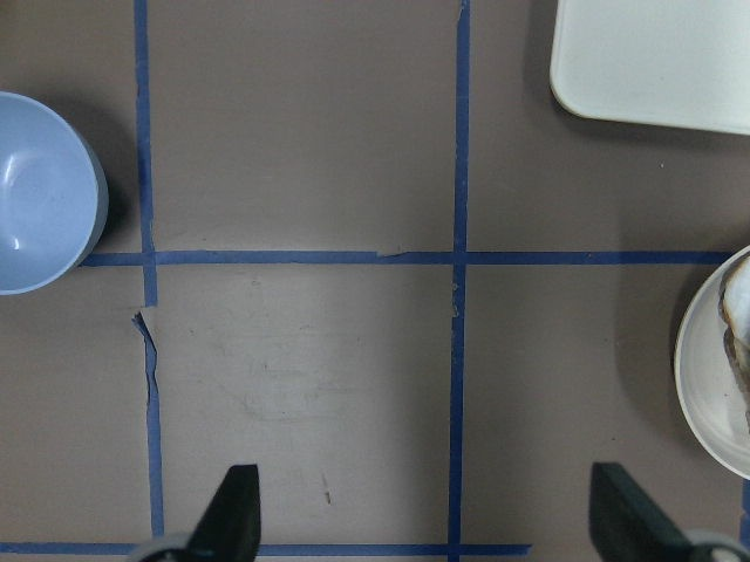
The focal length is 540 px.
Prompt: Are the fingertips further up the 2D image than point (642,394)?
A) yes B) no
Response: B)

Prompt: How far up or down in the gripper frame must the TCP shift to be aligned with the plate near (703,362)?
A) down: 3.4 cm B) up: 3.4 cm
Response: A)

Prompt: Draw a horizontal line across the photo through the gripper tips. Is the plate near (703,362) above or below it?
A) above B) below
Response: A)

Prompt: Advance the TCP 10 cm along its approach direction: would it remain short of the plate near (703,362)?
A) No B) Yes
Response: B)

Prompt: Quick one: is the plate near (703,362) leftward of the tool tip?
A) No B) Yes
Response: A)

